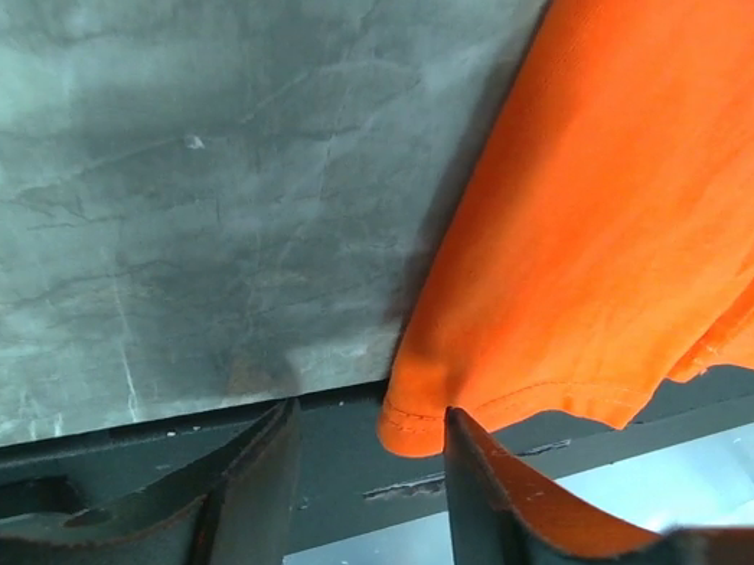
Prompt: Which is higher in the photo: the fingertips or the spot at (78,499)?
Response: the fingertips

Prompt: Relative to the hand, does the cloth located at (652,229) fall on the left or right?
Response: right

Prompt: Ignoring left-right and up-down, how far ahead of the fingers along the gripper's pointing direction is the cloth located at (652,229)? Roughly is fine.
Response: 3 cm

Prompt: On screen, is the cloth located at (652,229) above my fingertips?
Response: yes

